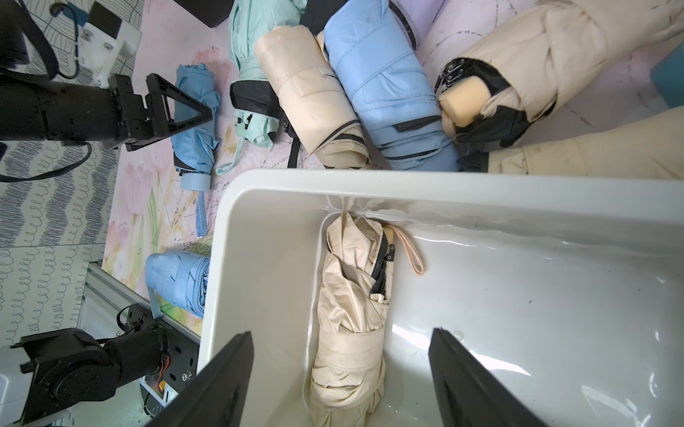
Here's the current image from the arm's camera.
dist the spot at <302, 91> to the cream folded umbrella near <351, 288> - 0.159 m
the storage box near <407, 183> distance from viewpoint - 0.100 m
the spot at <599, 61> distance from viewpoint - 0.151 m
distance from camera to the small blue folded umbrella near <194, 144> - 0.340 m
